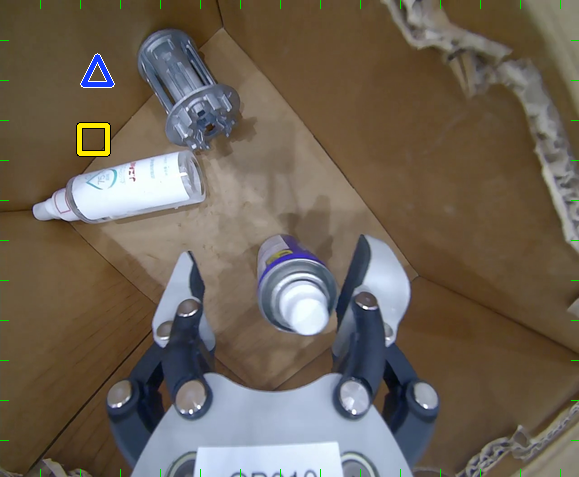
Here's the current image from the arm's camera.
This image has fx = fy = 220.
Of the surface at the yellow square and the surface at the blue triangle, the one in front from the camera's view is the surface at the blue triangle.
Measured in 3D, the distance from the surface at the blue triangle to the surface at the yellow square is 6.4 cm.
